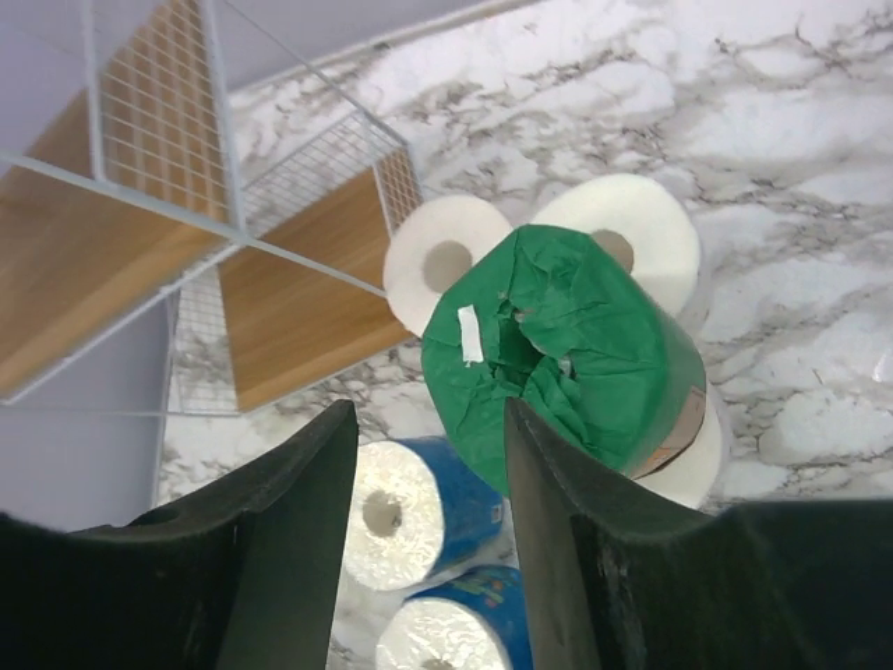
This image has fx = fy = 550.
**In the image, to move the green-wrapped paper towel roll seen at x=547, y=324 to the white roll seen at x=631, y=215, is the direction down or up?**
up

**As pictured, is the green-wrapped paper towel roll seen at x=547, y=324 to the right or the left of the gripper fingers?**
right

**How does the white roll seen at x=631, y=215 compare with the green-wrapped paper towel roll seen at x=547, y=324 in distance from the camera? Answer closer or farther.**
farther

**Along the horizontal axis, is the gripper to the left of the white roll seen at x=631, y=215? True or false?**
true

